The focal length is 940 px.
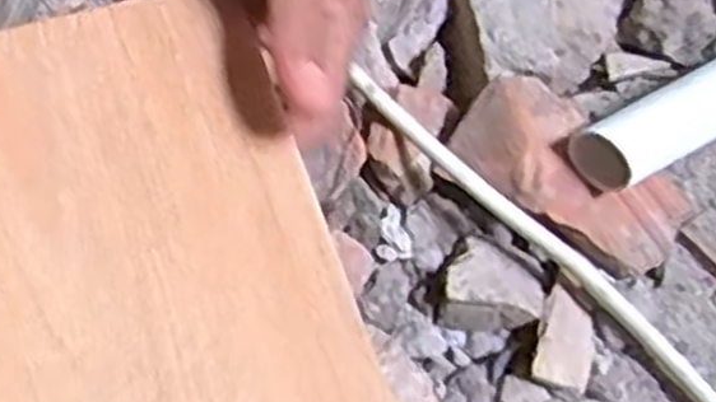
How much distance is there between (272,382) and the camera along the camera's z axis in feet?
1.05

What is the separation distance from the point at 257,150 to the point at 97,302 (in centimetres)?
8.5

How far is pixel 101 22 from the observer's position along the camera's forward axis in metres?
0.38

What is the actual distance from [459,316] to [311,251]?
0.12 meters

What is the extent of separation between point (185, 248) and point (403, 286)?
13.5 cm

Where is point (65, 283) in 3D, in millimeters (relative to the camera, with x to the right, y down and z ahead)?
(-105, 30, 328)

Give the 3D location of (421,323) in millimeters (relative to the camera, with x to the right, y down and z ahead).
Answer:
(28, 57, 439)

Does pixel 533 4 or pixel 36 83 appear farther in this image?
pixel 533 4

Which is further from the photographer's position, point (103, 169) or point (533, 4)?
point (533, 4)

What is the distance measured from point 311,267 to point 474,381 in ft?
0.40

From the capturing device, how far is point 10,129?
0.35m

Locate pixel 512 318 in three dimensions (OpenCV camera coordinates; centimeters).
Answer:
(6.8, 5.3, 42.9)

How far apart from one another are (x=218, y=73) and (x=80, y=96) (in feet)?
0.18

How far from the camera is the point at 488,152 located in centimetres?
45.4

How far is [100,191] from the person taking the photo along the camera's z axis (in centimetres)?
34.6

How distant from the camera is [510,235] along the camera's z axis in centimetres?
45.8

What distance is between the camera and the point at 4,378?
30.8cm

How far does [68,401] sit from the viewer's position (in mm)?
307

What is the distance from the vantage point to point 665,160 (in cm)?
46.1

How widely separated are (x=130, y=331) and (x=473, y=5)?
25.1 centimetres
